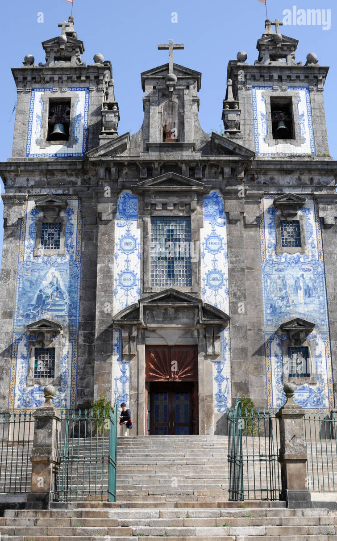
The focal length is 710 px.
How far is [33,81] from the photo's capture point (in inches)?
1082

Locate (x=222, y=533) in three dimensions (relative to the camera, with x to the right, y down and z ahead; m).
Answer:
(0.97, 4.67, 12.60)

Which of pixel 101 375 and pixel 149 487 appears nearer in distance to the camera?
pixel 149 487

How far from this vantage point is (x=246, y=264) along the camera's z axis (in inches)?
969

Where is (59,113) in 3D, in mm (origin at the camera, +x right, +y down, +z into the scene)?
(-4222, -6091, 27545)

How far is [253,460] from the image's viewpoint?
51.6ft

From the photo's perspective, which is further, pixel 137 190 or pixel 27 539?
pixel 137 190

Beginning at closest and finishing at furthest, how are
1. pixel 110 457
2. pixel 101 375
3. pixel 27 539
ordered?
pixel 27 539 → pixel 110 457 → pixel 101 375

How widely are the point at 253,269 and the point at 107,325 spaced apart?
17.8 ft

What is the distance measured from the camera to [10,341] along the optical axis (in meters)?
23.8

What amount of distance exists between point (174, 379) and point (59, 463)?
24.4 feet

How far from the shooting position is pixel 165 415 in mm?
23201

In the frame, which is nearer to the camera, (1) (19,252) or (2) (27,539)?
(2) (27,539)

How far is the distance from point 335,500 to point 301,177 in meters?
13.3

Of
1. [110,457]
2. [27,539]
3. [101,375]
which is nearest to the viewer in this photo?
[27,539]

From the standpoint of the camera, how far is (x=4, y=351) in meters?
23.7

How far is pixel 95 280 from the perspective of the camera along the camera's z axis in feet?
80.0

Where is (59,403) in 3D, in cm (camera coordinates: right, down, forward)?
(-353, 432, 2304)

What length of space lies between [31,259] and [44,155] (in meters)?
4.16

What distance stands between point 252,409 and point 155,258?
600 centimetres

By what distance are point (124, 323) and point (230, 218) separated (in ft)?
17.3

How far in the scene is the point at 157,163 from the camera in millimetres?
24852

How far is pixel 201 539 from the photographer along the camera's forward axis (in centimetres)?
1228
